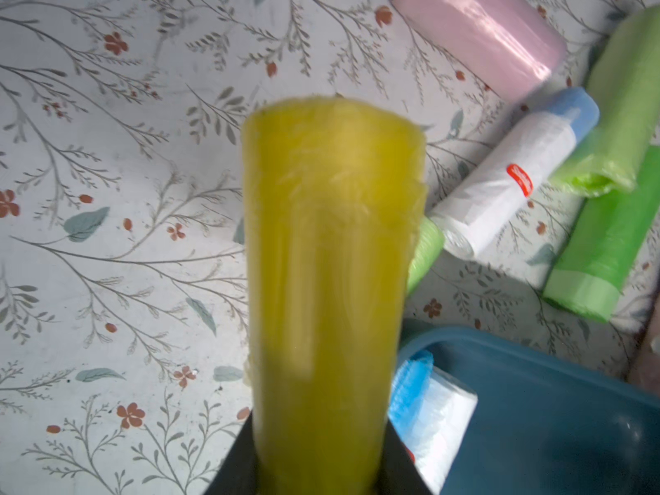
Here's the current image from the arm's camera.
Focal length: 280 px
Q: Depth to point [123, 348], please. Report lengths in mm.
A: 194 mm
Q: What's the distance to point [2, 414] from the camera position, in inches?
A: 7.0 in
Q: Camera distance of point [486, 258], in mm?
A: 258 mm
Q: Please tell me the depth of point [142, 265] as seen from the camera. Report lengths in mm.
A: 194 mm
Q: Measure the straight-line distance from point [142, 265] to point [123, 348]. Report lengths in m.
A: 0.059 m
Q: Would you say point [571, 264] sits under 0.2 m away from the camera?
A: no
